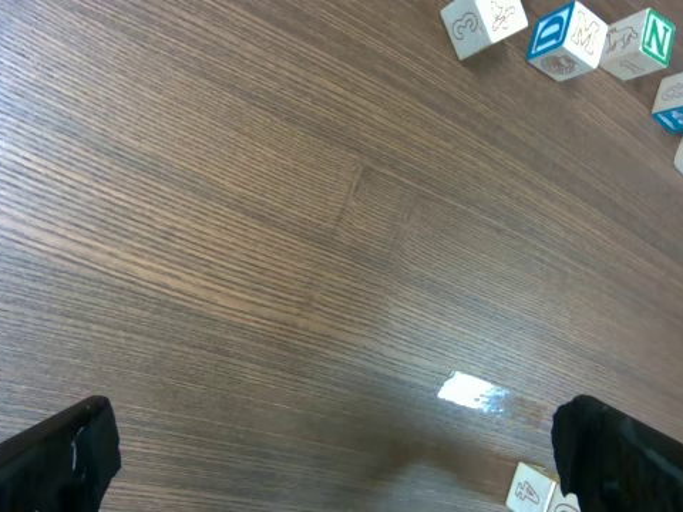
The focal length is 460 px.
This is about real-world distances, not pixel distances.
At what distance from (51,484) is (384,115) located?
0.223m

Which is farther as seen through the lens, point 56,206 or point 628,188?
point 628,188

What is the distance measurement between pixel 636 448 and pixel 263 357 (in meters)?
0.183

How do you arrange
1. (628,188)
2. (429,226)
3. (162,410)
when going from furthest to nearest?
(628,188)
(429,226)
(162,410)

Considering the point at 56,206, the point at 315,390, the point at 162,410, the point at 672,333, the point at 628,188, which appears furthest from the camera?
the point at 672,333

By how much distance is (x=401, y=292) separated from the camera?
0.861 feet

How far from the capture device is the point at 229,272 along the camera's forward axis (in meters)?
0.224

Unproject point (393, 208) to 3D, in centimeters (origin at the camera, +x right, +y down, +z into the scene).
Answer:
(2.9, -2.7, 25.8)

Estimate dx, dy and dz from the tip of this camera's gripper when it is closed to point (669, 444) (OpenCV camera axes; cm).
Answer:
(5.0, -0.5, -2.6)

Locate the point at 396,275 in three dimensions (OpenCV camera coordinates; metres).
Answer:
(0.031, 0.011, 0.261)

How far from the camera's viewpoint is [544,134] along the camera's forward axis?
0.985ft

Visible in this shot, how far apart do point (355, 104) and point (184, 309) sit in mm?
136

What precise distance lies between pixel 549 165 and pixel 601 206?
0.057m

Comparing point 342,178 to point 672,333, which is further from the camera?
point 672,333

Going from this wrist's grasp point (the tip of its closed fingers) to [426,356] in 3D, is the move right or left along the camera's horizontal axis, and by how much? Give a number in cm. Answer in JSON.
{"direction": "right", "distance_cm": 5.0}

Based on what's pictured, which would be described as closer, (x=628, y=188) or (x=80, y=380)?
(x=80, y=380)

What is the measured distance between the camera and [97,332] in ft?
0.664

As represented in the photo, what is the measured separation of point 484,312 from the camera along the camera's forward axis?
287mm

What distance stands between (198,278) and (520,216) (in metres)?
0.201

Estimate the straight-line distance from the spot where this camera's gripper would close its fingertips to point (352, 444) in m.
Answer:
0.174

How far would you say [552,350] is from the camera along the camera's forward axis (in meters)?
0.313

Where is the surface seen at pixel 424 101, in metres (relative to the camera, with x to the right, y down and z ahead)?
(0.048, -0.088, 0.263)

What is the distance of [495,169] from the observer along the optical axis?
286 mm

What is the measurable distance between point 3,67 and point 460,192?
0.229 m

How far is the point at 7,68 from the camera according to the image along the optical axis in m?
0.186

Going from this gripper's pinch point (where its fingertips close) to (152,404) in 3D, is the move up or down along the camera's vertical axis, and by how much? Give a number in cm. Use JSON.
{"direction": "down", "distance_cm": 3.5}

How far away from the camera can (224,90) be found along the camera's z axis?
0.219m
